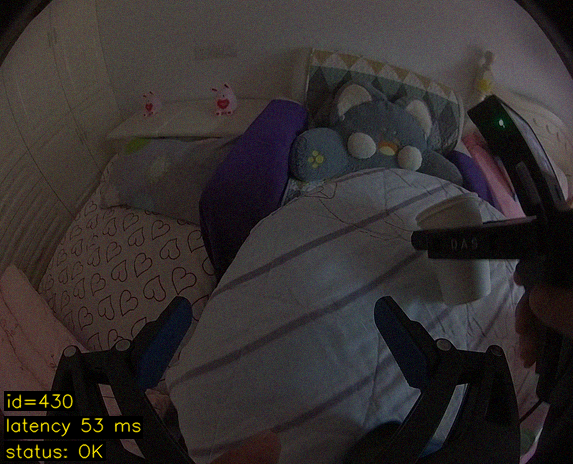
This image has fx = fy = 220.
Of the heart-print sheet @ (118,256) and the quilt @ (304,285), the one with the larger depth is the heart-print sheet.
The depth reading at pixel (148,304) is 58.0 cm.
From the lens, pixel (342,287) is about 18.3 cm away.
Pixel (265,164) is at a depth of 52.2 cm.
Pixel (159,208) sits 75.8 cm from the camera.
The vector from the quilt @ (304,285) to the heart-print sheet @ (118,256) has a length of 80.8 cm.
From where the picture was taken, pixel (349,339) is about 15.6 cm away.
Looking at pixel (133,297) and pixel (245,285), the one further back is pixel (133,297).
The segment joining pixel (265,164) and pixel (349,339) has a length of 45.7 cm.
